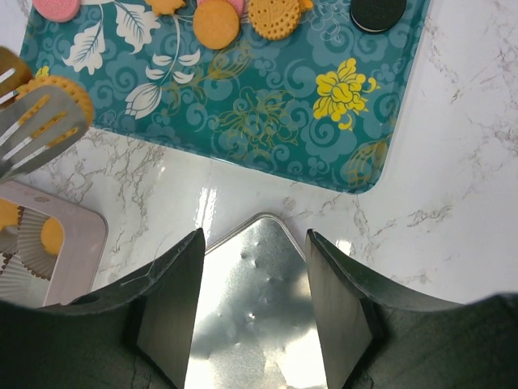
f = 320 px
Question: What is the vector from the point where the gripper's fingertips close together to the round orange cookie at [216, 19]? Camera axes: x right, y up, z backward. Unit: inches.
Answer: -1.4, 7.0, -5.3

